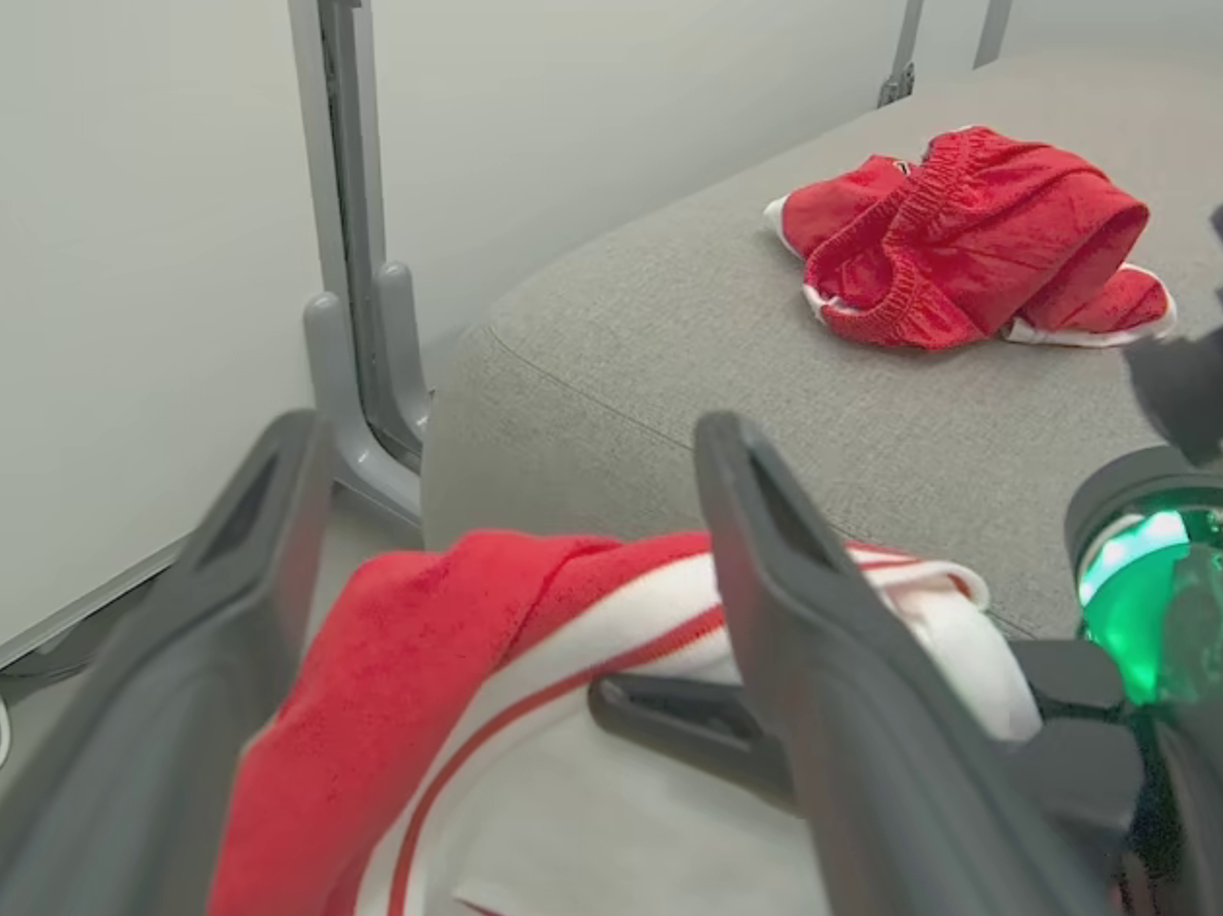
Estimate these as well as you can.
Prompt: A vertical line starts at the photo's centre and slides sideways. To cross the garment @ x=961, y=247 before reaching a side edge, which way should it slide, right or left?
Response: right

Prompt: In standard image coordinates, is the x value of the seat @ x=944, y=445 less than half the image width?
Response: no

